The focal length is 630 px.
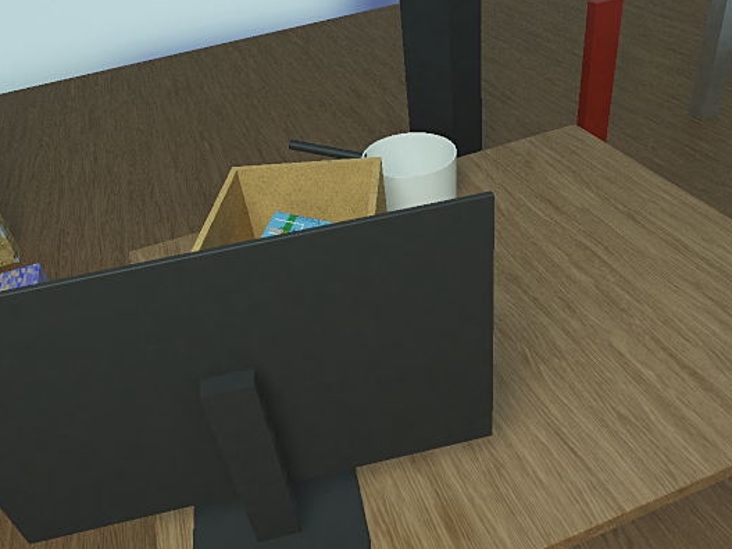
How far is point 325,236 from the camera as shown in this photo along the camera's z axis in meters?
0.575

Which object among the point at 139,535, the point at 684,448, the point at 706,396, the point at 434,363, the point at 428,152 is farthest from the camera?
the point at 139,535

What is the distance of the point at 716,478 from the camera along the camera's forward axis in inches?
32.40

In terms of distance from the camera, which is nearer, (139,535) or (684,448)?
(684,448)

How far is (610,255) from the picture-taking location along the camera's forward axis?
1171 mm

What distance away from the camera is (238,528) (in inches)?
31.97

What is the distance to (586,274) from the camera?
3.728ft

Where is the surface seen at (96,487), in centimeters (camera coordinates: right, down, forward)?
(-30.5, 23.9, 71.7)

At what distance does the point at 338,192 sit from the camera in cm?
125.9

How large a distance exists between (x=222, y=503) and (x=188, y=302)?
37.6cm

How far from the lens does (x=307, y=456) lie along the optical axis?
2.480 feet

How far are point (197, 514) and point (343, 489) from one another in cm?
19.4

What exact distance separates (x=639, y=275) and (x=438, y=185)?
0.415 meters

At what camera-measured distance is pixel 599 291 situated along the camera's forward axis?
43.23 inches

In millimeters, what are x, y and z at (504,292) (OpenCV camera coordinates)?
(246, 31, 1123)

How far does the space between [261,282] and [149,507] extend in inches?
13.94

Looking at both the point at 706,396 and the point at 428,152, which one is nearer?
the point at 706,396
